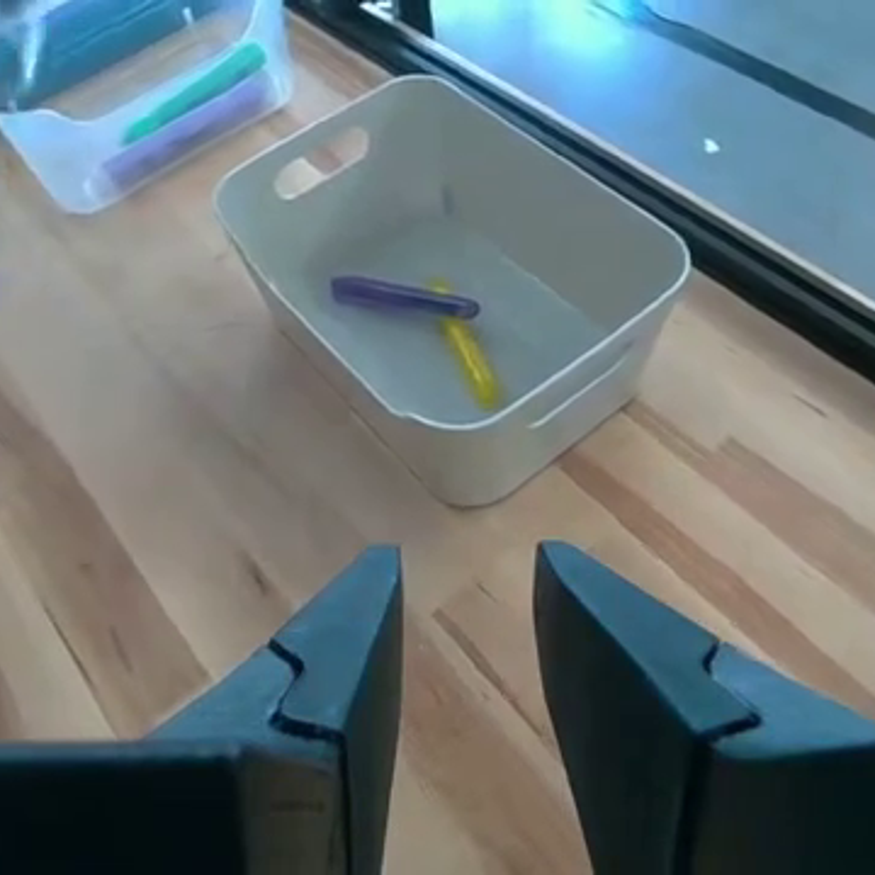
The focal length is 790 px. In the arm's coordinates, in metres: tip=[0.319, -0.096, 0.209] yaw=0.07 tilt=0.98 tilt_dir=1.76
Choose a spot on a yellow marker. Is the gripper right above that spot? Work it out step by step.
Yellow marker: pixel (472, 365)
Where the gripper would land: (530, 828)
Offset right in the picture ≈ -0.010 m
Offset up in the picture ≈ 0.205 m
Picture right, in the arm's axes = (cos(yaw), sin(yaw)) = (cos(0.07), sin(0.07)) = (0.998, 0.070)
Picture up, in the arm's axes = (-sin(yaw), cos(yaw)) = (-0.070, 0.998)
Move = offset right * picture right + offset up * picture up = -0.010 * (0.998, 0.070) + 0.205 * (-0.070, 0.998) = (-0.024, 0.204) m
Target = tip + move = (0.319, -0.096) + (-0.024, 0.204) = (0.295, 0.108) m
Distance to move = sqrt((-0.024)^2 + 0.204^2) = 0.205 m
Lined up (within 0.02 m)? 0.205 >= 0.02, so no
